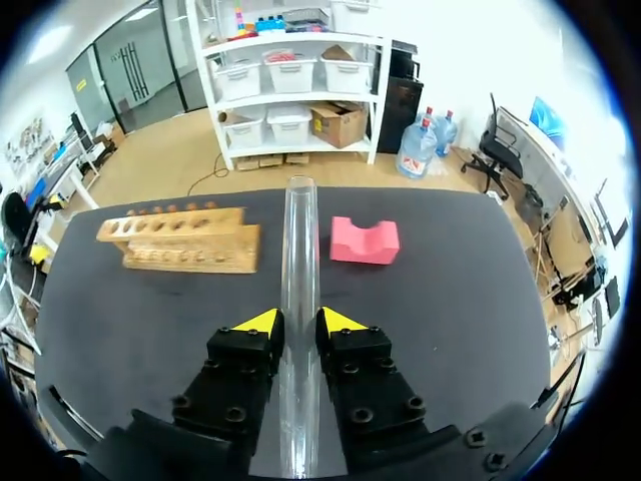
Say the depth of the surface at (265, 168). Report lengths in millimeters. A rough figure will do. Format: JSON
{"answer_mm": 1601}
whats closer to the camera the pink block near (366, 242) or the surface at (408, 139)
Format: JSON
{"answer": "pink block near (366, 242)"}
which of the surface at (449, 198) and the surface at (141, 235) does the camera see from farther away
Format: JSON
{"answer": "surface at (449, 198)"}
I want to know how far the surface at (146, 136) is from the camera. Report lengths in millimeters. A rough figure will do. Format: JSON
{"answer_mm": 2323}
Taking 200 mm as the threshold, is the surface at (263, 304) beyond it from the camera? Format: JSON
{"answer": true}
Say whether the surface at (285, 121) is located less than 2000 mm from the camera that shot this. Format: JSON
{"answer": true}
